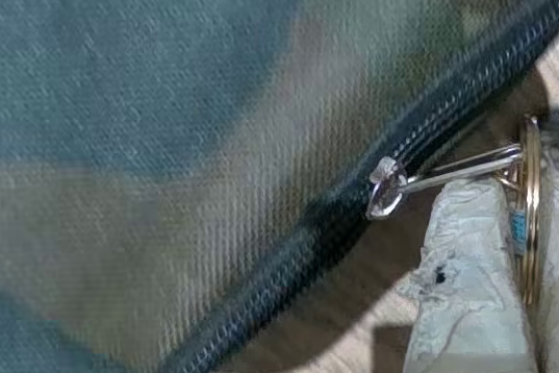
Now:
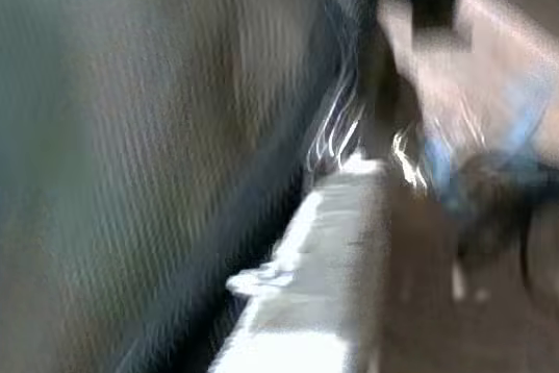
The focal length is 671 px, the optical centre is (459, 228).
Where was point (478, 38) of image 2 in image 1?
out of view
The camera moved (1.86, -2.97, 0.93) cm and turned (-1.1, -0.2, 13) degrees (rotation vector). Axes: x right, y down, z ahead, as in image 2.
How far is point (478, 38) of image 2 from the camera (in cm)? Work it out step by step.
In image 1: out of view, so can't triangulate
Depth ≈ 26.6 cm
